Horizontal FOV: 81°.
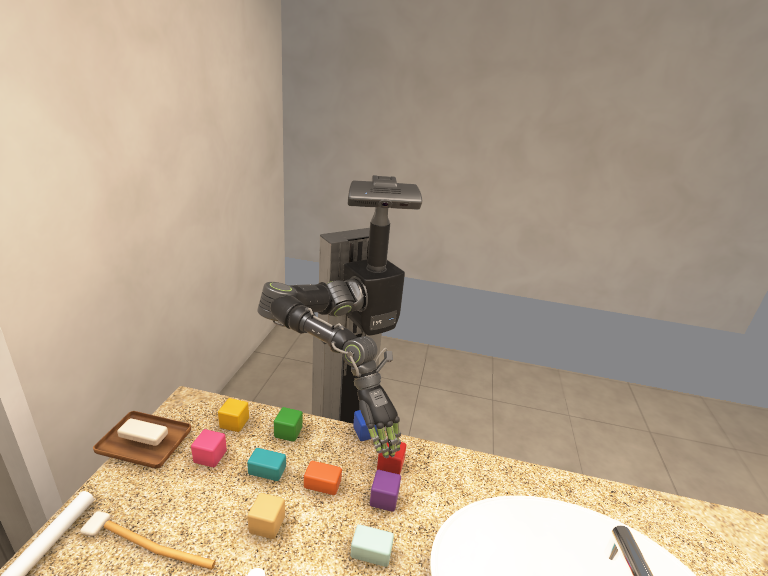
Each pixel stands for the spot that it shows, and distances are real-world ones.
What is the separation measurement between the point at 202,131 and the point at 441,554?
1.903 m

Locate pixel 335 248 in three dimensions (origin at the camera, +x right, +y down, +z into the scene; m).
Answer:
(-0.163, -0.133, 1.513)

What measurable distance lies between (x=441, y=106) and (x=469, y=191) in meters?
0.706

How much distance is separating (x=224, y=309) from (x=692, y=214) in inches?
136.54

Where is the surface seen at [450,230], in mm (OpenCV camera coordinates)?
(579, -500, 3916)

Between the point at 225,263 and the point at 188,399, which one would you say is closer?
the point at 188,399

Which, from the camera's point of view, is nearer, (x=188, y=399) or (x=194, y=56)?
(x=188, y=399)

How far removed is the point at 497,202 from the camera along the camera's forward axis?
3.730m

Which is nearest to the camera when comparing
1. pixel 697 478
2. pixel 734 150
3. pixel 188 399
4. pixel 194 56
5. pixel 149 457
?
pixel 149 457

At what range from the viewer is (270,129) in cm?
265.6

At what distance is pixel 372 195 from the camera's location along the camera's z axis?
1.303 metres

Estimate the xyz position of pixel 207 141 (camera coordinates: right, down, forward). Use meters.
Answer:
(-0.806, -0.669, 2.055)

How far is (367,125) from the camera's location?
12.077 ft

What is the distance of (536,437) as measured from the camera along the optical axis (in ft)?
8.161

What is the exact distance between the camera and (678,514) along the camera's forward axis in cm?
107.8

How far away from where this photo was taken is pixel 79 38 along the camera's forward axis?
1333 mm

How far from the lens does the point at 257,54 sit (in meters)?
2.362

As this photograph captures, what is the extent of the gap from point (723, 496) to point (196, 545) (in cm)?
250.8

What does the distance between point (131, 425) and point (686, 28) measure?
12.589ft

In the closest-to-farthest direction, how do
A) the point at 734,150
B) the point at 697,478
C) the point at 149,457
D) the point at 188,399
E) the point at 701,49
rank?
the point at 149,457
the point at 188,399
the point at 697,478
the point at 701,49
the point at 734,150

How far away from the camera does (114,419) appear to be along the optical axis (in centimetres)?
176.2

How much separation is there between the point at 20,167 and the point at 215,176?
0.983m

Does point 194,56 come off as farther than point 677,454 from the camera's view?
No
